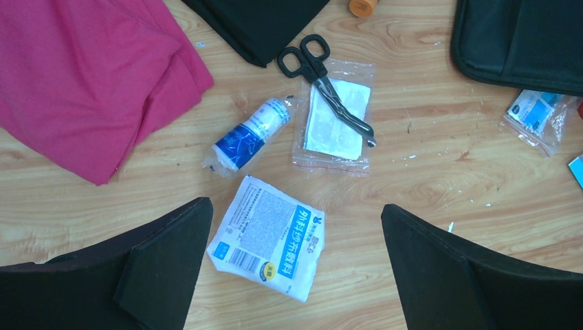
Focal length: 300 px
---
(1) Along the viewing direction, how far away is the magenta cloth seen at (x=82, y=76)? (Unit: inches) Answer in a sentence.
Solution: The magenta cloth seen at (x=82, y=76) has a depth from the camera of 10.5 in.
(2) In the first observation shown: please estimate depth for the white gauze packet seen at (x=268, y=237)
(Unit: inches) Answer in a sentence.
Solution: In camera coordinates, the white gauze packet seen at (x=268, y=237) has a depth of 11.7 in.
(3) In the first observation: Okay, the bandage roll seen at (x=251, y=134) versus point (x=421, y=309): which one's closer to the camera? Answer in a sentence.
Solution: Between the bandage roll seen at (x=251, y=134) and point (x=421, y=309), the one closer to the camera is point (x=421, y=309).
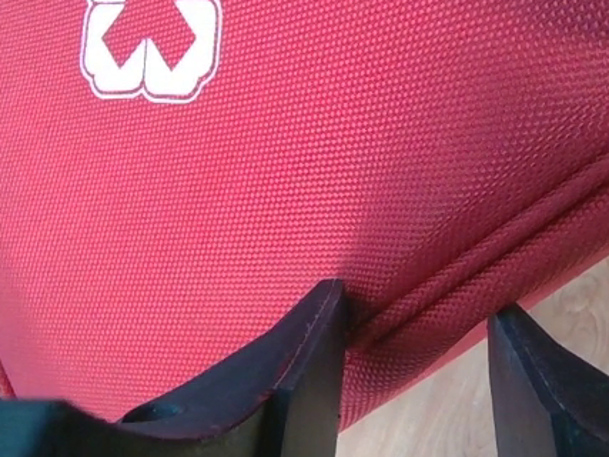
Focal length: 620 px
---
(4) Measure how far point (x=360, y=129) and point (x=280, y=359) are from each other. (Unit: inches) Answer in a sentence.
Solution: Point (x=360, y=129) and point (x=280, y=359) are 2.2 in apart.
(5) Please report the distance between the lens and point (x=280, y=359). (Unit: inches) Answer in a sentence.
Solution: From where the picture was taken, point (x=280, y=359) is about 3.9 in away.
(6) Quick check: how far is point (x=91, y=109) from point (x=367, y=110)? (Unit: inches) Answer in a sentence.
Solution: Point (x=367, y=110) lies at a distance from point (x=91, y=109) of about 3.6 in.
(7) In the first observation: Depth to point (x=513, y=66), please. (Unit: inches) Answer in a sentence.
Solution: Seen from the camera, point (x=513, y=66) lies at a depth of 13.9 in.
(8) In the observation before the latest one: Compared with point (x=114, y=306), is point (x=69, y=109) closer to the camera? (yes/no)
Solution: no
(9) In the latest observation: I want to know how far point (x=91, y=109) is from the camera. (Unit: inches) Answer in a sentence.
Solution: Point (x=91, y=109) is at a depth of 7.4 in.
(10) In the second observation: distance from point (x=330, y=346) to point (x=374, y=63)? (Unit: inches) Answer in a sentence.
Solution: The segment joining point (x=330, y=346) and point (x=374, y=63) has a length of 2.3 in.
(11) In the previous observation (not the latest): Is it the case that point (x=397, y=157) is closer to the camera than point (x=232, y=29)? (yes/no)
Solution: no
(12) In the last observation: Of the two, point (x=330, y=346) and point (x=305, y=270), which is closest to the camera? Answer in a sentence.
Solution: Of the two, point (x=330, y=346) and point (x=305, y=270), the one nearest the camera is point (x=330, y=346).
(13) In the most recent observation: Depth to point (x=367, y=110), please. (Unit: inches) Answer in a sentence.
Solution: The distance between the camera and point (x=367, y=110) comes out to 5.2 in.
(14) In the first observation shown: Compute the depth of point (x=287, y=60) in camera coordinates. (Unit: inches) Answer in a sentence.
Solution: The distance from the camera to point (x=287, y=60) is 13.0 in.
